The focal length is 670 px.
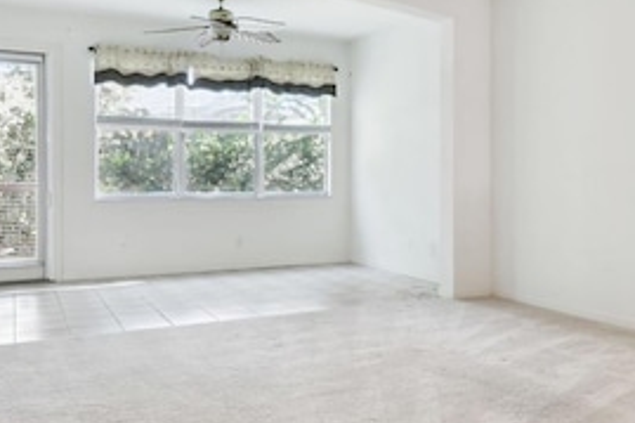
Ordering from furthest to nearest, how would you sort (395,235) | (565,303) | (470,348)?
(395,235), (565,303), (470,348)

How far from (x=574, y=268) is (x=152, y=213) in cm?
435

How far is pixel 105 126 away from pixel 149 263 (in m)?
1.51

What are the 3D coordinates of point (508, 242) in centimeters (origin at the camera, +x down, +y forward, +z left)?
(25, 558, -162)

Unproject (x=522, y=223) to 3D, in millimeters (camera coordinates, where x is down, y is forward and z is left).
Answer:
(89, 5412, -1693)

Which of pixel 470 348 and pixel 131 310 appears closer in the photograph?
pixel 470 348

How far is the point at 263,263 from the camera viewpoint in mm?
7748

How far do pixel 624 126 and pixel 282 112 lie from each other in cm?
428

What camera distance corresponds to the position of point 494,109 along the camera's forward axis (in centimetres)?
567

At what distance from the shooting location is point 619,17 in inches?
174

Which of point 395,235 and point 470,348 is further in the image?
point 395,235

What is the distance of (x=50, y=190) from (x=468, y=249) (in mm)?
4107

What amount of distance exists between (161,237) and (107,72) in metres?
1.81

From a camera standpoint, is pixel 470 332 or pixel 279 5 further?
pixel 279 5

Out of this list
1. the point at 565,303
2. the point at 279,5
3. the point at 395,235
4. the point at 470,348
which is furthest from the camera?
the point at 395,235

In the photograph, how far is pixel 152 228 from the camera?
284 inches

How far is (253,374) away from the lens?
363 cm

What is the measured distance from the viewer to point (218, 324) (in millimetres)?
4782

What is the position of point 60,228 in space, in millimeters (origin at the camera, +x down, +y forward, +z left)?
(146, 6771, 2535)

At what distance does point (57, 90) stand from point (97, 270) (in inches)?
72.5

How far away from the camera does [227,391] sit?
11.1 feet

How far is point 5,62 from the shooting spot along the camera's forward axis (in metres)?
6.64

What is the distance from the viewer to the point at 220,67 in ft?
24.2
